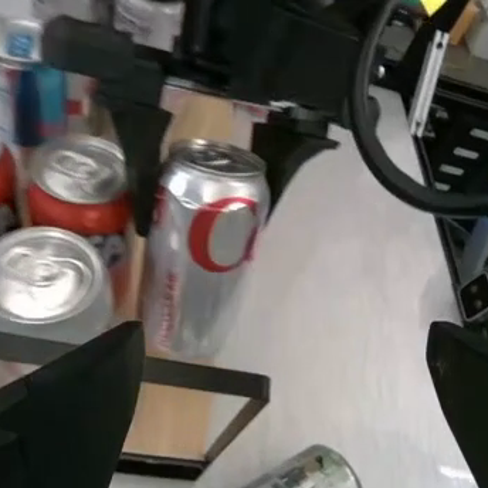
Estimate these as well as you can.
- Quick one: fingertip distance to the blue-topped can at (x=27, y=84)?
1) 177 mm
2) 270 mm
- 2) 270 mm
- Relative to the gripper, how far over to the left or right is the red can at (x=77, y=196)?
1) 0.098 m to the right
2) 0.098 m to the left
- 2) 0.098 m to the left
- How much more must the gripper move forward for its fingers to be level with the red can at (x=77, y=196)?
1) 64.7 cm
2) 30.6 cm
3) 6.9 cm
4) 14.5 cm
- 4) 14.5 cm
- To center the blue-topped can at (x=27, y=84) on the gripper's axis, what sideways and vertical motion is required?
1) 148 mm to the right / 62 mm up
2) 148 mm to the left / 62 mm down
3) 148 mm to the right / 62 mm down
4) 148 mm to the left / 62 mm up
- 4) 148 mm to the left / 62 mm up
